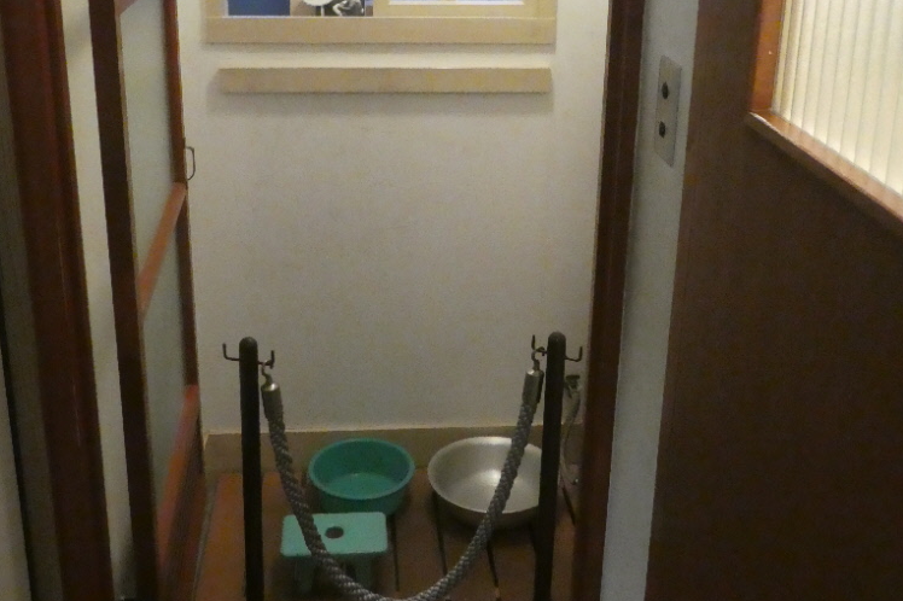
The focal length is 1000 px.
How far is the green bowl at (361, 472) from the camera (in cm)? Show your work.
Edge pixels: (307, 476), (413, 476)
True size: about 26.0 cm
Apparent size = 413 - 307 = 106 px
Depth = focal length * true size / apparent size = 1000 * 26.0 / 106 = 245.3 cm
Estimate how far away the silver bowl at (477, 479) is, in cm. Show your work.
Edge pixels: (427, 480), (540, 480)
True size: about 27.4 cm
Apparent size = 540 - 427 = 113 px
Depth = focal length * true size / apparent size = 1000 * 27.4 / 113 = 242.5 cm
